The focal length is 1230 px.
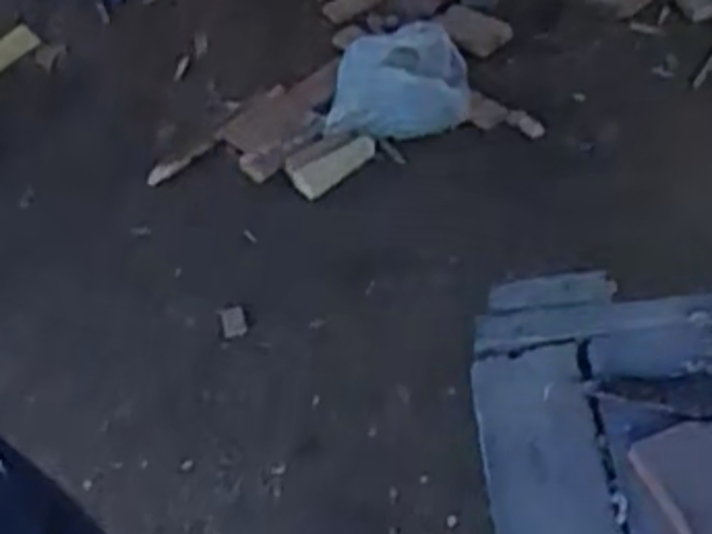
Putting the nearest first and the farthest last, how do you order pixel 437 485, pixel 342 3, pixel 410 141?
pixel 437 485, pixel 410 141, pixel 342 3

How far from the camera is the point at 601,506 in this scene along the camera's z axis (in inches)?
24.58

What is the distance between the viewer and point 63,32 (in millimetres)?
2244

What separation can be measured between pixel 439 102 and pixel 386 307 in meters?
0.398

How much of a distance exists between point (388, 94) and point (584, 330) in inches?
45.32

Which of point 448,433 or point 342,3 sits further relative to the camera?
point 342,3

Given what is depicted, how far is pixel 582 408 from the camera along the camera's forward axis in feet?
2.177

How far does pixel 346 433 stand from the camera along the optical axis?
1.418 m

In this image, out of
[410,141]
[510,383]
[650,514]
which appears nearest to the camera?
[650,514]

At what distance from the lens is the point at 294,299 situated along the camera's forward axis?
150.3cm

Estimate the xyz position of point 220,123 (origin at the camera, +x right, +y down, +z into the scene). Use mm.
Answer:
(-207, -220, 1882)

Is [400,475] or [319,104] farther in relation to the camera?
[319,104]

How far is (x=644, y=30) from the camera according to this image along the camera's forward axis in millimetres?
2027

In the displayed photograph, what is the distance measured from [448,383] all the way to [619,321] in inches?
28.39

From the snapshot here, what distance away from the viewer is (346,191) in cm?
169.1

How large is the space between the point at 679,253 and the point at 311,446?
1.587 ft

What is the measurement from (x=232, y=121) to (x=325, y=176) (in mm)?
179

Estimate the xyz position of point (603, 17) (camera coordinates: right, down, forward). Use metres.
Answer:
(0.422, -0.425, 2.096)

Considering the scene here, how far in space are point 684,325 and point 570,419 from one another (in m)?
0.087

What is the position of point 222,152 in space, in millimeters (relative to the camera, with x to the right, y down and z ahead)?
(-196, -169, 1817)

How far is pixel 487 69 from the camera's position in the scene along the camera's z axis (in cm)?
188.1

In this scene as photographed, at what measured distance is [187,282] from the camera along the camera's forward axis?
166.8cm

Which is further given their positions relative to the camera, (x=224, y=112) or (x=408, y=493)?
(x=224, y=112)
